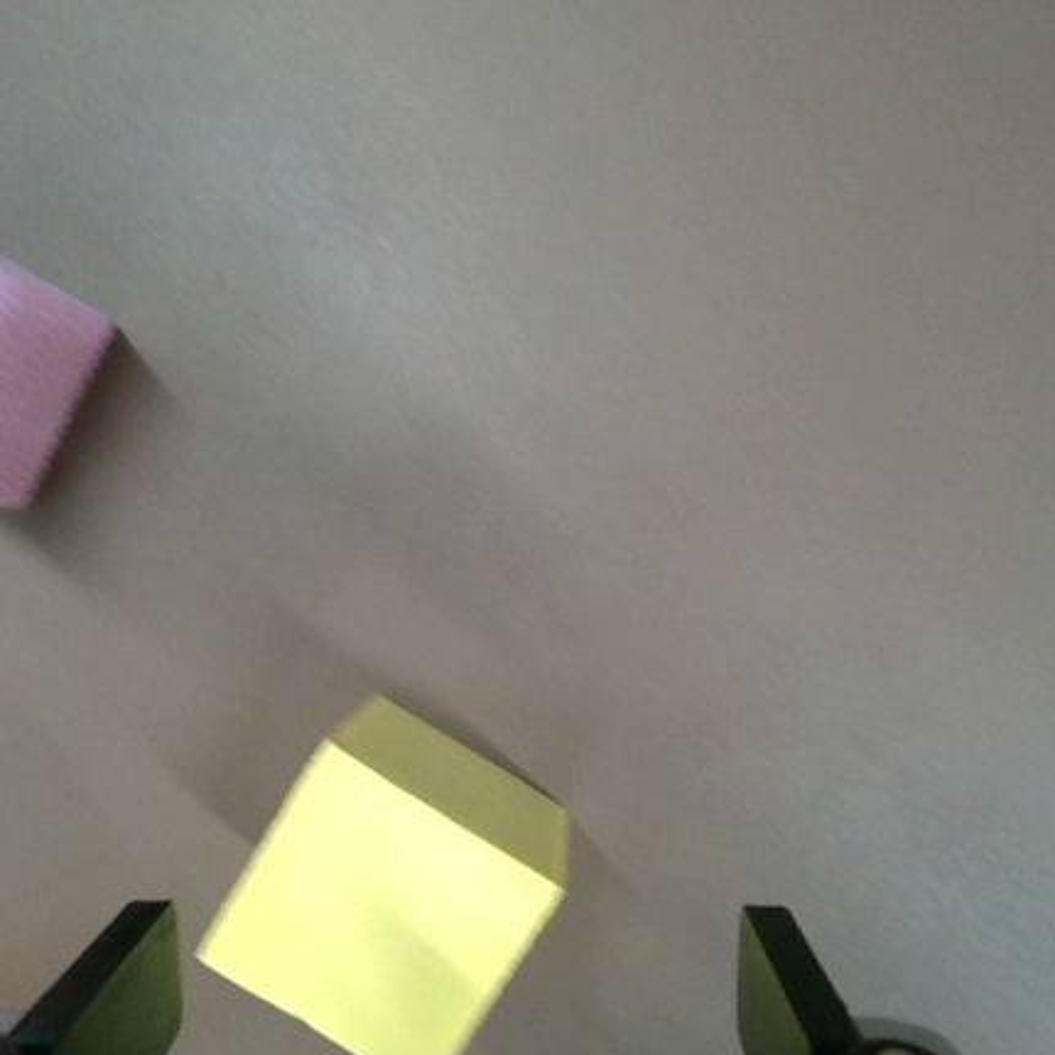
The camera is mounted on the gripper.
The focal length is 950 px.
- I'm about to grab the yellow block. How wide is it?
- Measured across, the yellow block comes to 64 mm.
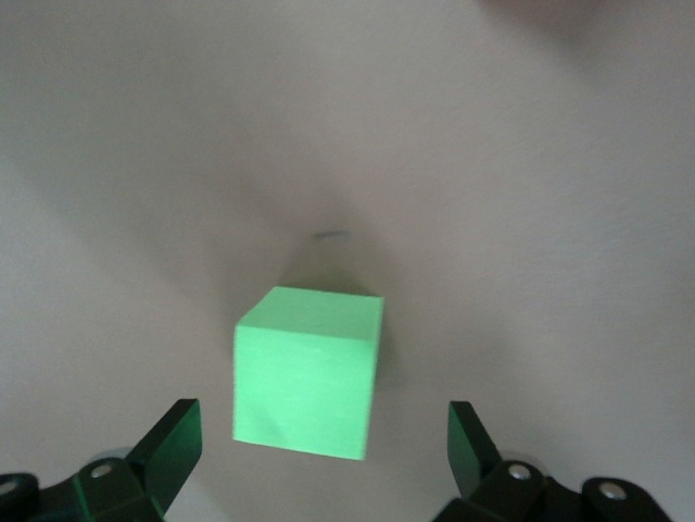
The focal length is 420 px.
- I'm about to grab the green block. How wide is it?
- Measured across, the green block comes to 61 mm.
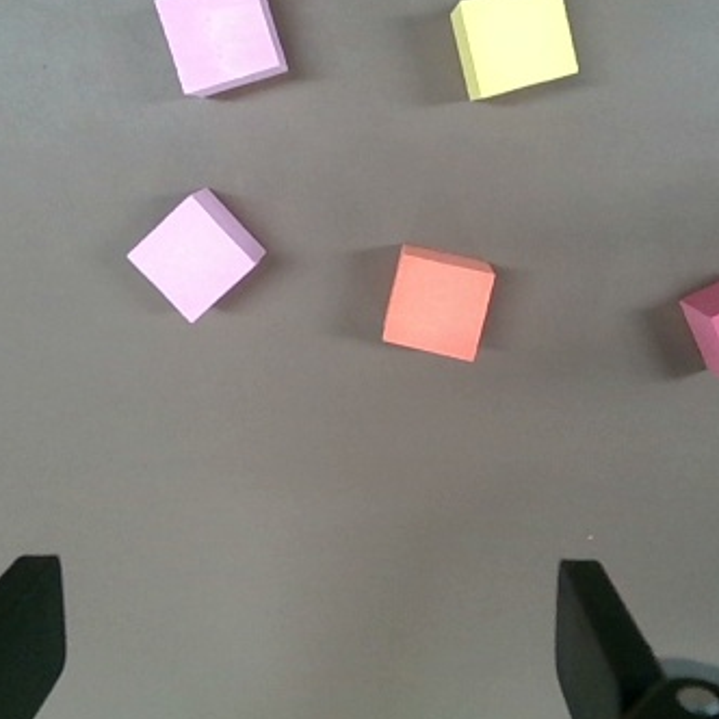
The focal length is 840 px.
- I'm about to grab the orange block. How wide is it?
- Measured across, the orange block comes to 64 mm.
